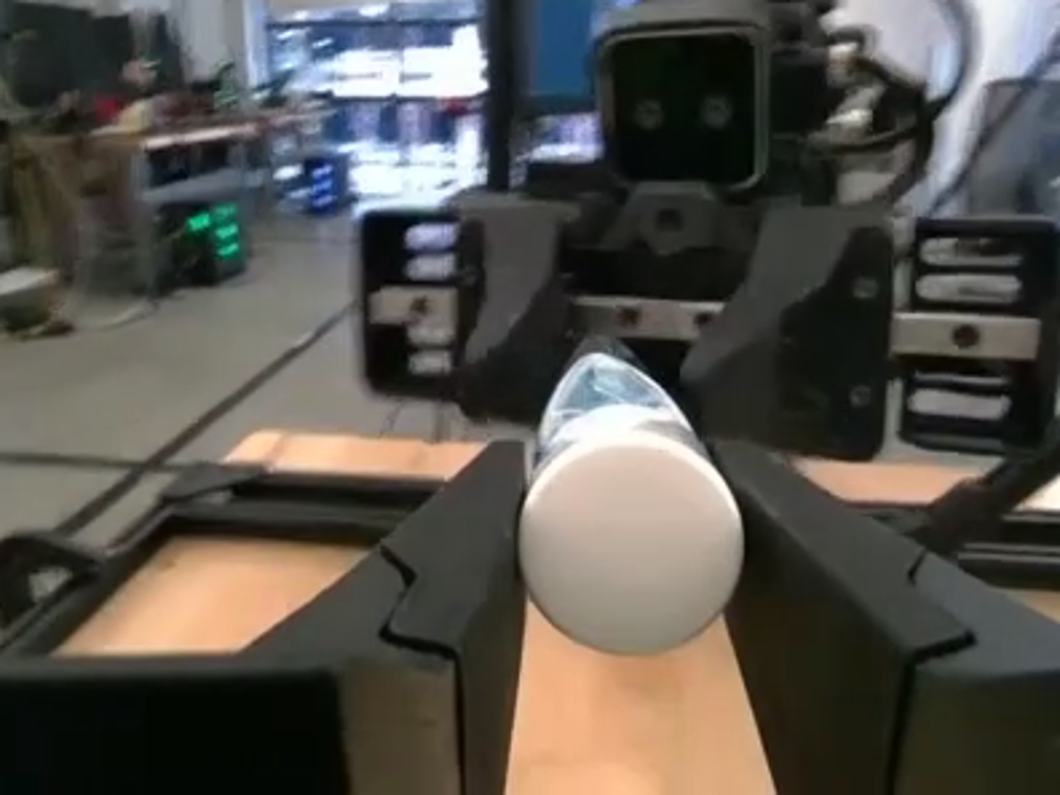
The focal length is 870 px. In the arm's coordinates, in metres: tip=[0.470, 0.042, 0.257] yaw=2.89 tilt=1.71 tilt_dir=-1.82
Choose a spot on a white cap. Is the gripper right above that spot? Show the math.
White cap: pixel (627, 523)
Where the gripper would land: (616, 473)
Gap right in the image: about -0.001 m
Gap up in the image: about -0.024 m
Image right, in the arm's axes = (cos(yaw), sin(yaw)) = (cos(2.89), sin(2.89)) = (-0.969, 0.249)
Image up, in the arm's axes = (-sin(yaw), cos(yaw)) = (-0.249, -0.969)
Move = gap right * image right + gap up * image up = -0.001 * (-0.969, 0.249) + (-0.024) * (-0.249, -0.969) = (0.007, 0.023) m
Target = tip + move = (0.470, 0.042) + (0.007, 0.023) = (0.477, 0.065) m
Distance to move = sqrt(0.007^2 + 0.023^2) = 0.024 m
Lined up (within 0.02 m)? 0.024 >= 0.02, so no
